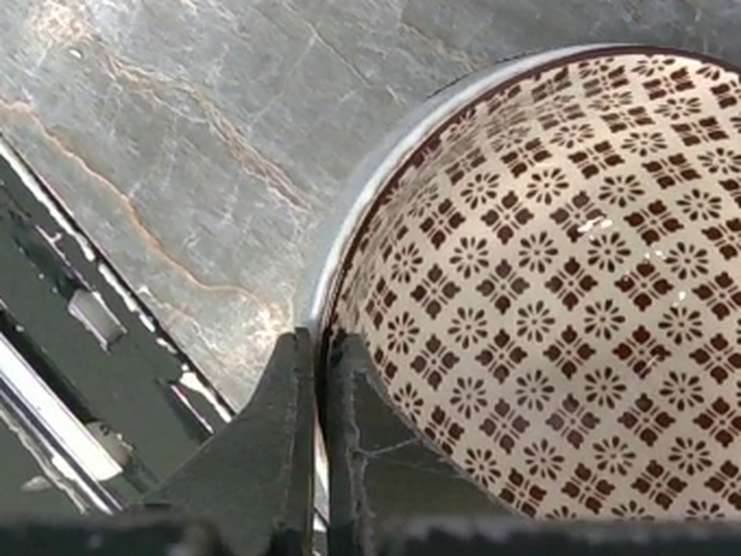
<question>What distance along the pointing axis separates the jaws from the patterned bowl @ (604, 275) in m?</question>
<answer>0.037 metres</answer>
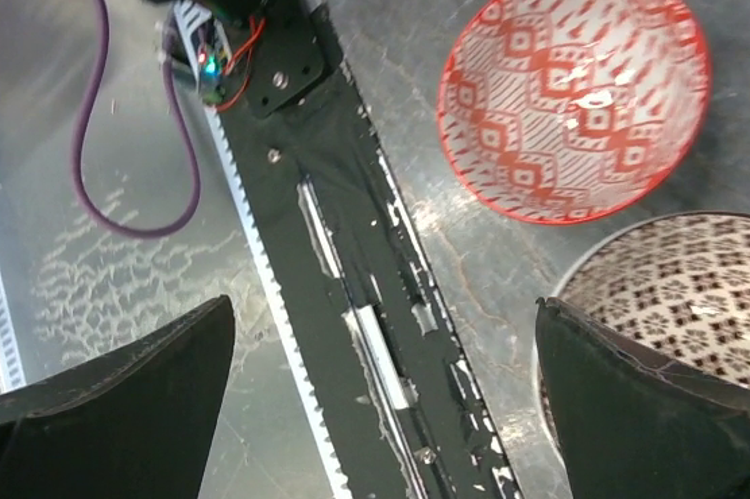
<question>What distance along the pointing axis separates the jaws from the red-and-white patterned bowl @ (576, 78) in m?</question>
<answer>0.165 metres</answer>
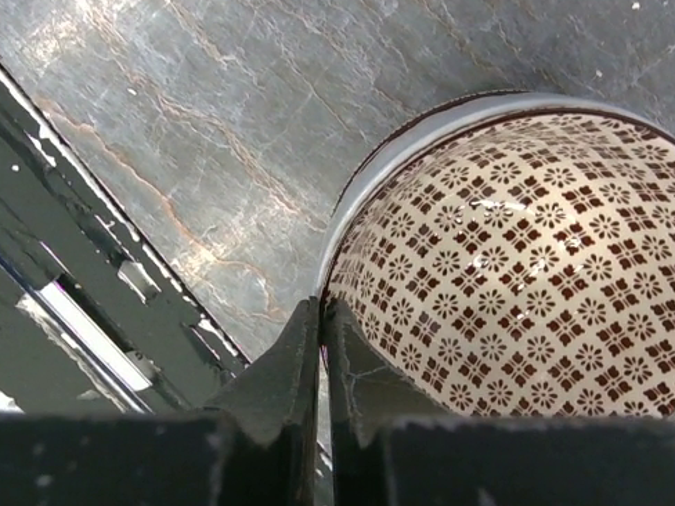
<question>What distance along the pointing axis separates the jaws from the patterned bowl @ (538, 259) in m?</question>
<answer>0.040 metres</answer>
